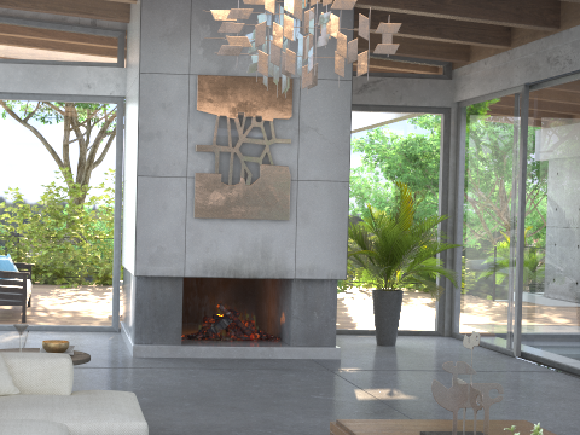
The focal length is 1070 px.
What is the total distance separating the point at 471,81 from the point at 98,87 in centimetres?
418

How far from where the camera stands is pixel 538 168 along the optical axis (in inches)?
431

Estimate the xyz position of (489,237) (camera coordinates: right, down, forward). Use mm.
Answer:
(2124, 217, 11832)

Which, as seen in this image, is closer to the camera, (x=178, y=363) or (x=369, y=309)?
(x=178, y=363)

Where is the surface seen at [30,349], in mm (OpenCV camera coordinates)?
(-1718, 880, 6968)

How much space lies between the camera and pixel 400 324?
42.0 ft

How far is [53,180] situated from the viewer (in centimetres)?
1193

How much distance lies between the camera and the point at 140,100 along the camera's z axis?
999 centimetres

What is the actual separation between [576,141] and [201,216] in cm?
350

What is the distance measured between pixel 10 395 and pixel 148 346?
13.5ft

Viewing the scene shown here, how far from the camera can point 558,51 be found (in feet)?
33.7

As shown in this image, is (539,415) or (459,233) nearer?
(539,415)

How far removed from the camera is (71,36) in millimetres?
11955

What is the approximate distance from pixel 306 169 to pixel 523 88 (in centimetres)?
244

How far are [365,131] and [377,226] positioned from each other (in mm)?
1474

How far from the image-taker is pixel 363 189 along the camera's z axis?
499 inches

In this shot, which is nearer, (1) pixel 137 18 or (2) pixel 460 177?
(1) pixel 137 18

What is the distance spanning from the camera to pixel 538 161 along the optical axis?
35.9ft

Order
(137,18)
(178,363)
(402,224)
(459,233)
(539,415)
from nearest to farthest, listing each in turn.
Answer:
(539,415)
(178,363)
(137,18)
(402,224)
(459,233)

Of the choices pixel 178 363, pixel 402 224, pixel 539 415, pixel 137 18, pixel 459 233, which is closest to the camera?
pixel 539 415

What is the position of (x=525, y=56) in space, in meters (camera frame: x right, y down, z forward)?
(2.30, -1.59, 10.96)

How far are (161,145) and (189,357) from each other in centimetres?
202

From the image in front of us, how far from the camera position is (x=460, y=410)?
7.90 m
